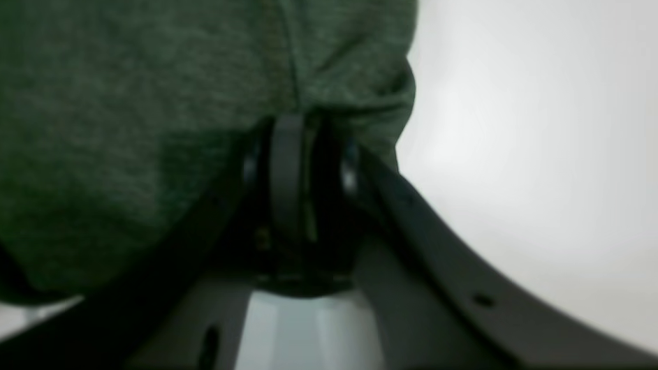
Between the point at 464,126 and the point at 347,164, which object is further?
the point at 464,126

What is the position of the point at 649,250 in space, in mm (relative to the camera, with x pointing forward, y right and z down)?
(130, 110, 22)

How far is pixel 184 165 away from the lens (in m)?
0.122

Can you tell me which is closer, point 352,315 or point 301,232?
point 301,232

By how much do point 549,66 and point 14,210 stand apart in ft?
0.600

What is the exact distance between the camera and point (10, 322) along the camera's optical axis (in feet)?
0.476

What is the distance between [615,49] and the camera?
123 mm

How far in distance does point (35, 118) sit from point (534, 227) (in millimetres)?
168

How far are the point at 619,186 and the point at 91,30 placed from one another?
0.590 feet

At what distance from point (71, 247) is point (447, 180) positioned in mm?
128

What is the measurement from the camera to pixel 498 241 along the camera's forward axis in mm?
134

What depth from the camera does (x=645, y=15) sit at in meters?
0.121

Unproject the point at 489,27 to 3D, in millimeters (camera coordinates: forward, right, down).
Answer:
(125, 54, -53)

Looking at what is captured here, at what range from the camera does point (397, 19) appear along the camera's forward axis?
11.2cm

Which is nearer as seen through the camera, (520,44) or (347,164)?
(347,164)

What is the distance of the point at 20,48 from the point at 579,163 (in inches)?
7.33

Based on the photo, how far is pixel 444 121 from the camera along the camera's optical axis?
13.0 cm

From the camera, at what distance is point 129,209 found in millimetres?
124

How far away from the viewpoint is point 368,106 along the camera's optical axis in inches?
4.49

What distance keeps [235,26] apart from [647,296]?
0.539ft

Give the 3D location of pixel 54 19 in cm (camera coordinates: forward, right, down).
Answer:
(11.8, -8.7, -5.2)
